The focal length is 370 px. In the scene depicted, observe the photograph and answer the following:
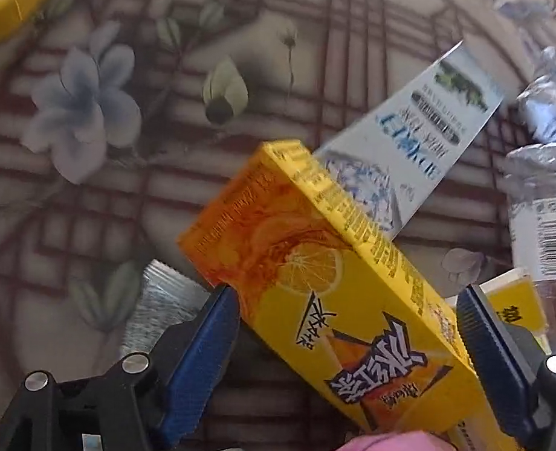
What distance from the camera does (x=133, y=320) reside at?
164mm

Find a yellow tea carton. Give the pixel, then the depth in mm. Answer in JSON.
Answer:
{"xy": [324, 273], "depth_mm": 124}

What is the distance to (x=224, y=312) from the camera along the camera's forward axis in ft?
0.340

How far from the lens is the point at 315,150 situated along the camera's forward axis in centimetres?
20.6

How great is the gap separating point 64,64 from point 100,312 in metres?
0.142

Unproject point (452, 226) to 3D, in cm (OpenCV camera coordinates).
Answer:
(11.0, 0.2, 21.8)

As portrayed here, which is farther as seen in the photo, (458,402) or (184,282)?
(184,282)

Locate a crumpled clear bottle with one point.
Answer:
(548, 177)

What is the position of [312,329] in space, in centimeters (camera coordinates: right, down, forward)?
(1.2, 3.8, 13.2)

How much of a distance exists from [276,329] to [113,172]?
113 millimetres

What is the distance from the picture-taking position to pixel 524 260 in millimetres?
185

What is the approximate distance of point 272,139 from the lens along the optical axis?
0.664 ft

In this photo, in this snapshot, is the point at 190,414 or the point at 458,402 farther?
the point at 458,402

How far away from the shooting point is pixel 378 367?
0.127 metres

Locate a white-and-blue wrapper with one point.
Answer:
[409,140]

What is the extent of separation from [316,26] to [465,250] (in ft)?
0.598

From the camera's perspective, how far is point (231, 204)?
12.9cm

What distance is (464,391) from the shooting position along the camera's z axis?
11.7cm

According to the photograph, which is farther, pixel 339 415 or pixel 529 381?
pixel 339 415

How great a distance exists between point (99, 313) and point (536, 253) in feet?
0.787
